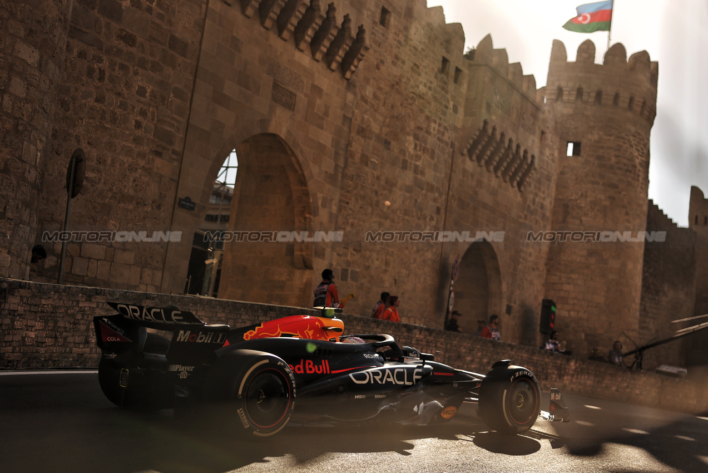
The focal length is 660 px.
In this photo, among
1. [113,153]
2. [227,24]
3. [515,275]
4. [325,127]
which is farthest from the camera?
[515,275]

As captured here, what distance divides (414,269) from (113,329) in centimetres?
1307

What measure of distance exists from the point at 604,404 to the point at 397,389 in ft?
29.6

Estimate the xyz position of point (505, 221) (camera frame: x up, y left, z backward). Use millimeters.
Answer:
(481, -4953, -21516)

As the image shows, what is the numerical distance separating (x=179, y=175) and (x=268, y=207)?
10.6 feet

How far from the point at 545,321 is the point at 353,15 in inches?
467

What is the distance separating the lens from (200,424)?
437 centimetres

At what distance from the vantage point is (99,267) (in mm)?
9586

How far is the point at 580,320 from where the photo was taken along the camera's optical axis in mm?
23906

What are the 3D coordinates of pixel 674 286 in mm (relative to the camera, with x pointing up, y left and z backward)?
(-2306, -14678, -30219)

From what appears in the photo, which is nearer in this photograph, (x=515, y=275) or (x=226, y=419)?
(x=226, y=419)

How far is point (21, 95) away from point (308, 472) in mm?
5883

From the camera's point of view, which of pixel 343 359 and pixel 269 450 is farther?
pixel 343 359

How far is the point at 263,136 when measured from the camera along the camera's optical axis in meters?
12.9

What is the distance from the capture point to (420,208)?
17.3 metres

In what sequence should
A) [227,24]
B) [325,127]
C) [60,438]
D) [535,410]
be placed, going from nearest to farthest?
[60,438] < [535,410] < [227,24] < [325,127]

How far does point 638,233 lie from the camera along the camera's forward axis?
81.4 feet

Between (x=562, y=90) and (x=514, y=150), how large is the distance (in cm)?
497

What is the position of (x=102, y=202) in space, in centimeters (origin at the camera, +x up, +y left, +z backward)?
(49, 369, -966)

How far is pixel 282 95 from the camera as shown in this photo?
12836 mm

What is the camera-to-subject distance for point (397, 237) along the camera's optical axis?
53.8ft

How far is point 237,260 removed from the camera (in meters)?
14.4

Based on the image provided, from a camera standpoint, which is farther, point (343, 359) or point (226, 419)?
point (343, 359)
